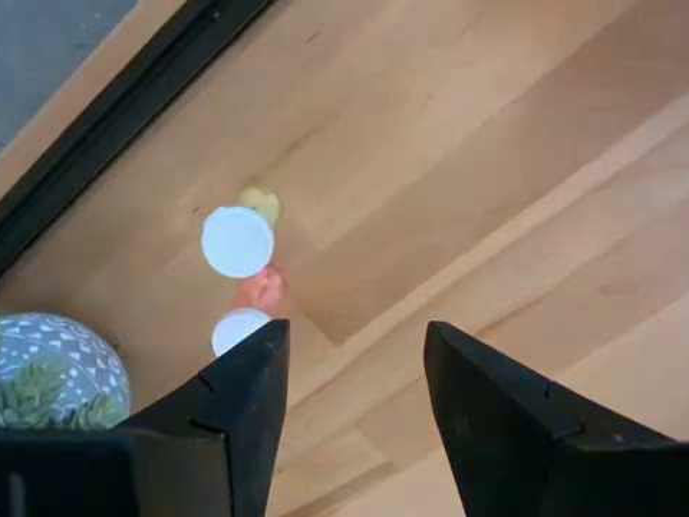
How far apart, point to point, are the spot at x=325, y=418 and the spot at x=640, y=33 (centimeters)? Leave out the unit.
24.1
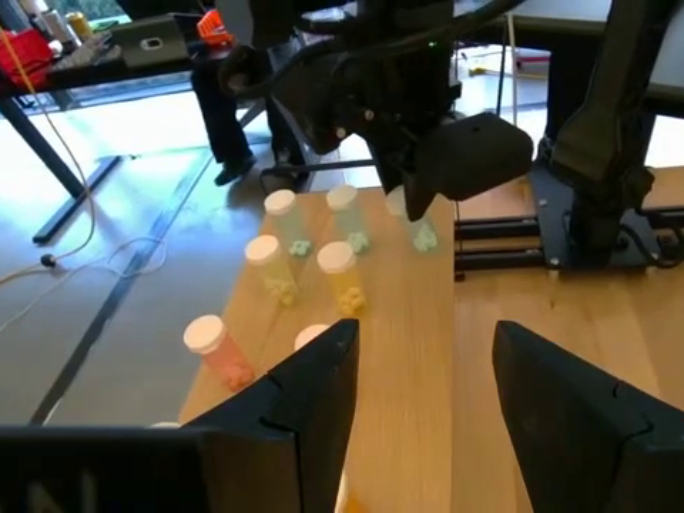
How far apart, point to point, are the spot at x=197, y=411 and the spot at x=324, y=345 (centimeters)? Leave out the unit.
28.9
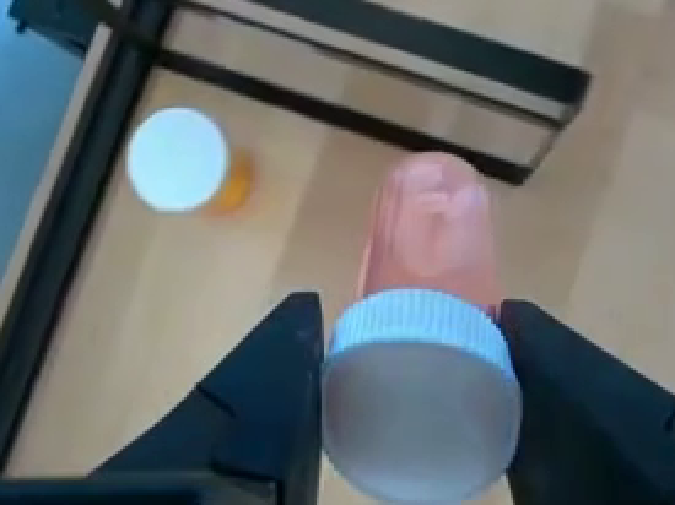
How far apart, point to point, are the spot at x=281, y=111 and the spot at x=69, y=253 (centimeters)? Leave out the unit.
12.9
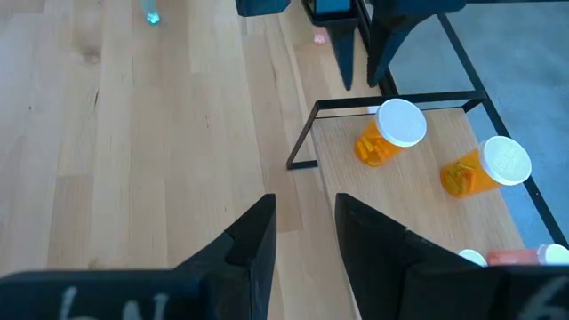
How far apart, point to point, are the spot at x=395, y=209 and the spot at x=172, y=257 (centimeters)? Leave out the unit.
28.0
